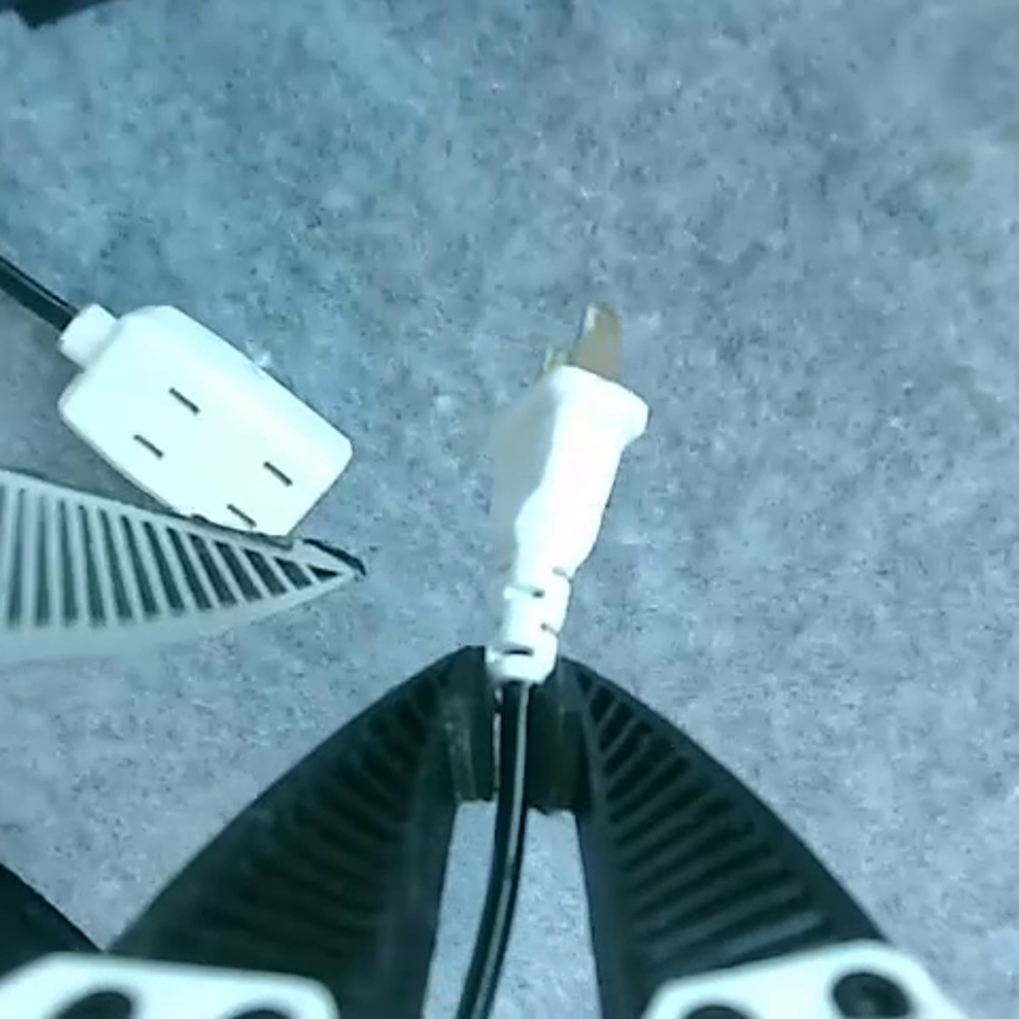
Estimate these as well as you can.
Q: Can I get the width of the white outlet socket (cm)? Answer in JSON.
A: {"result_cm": 3.3}
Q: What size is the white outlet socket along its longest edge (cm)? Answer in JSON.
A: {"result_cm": 5.8}
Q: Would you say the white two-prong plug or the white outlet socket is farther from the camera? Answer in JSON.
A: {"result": "white outlet socket"}
